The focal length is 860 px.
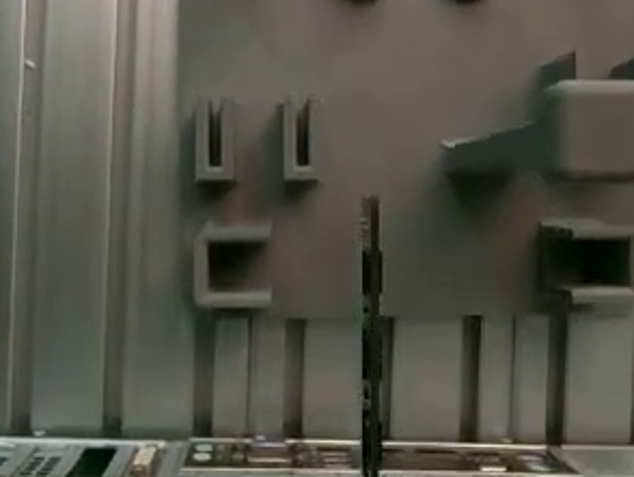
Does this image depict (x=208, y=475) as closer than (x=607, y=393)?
Yes

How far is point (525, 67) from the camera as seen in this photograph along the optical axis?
1.229 feet

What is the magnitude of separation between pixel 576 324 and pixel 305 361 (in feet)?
0.403

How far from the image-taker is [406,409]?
0.384 m

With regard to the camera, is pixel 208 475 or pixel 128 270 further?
pixel 128 270

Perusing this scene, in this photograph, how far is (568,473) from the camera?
1.099 ft

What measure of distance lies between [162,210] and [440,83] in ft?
0.438

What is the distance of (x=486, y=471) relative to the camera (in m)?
0.335

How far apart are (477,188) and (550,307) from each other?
0.204 ft

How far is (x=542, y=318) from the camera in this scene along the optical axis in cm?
38.5

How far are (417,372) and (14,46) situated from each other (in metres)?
0.227

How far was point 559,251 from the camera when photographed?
1.202 ft

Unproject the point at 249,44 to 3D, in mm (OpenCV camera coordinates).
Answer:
(-29, -84, 367)

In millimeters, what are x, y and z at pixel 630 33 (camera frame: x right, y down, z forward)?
(140, -92, 378)

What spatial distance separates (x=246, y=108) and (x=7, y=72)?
0.105m

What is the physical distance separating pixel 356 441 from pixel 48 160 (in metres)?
0.180

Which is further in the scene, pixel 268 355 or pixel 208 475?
pixel 268 355

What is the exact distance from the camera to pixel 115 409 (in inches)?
14.82

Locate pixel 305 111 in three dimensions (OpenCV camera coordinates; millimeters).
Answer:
(-5, -54, 362)

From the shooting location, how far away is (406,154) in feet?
1.222

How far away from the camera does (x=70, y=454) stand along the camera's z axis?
340mm
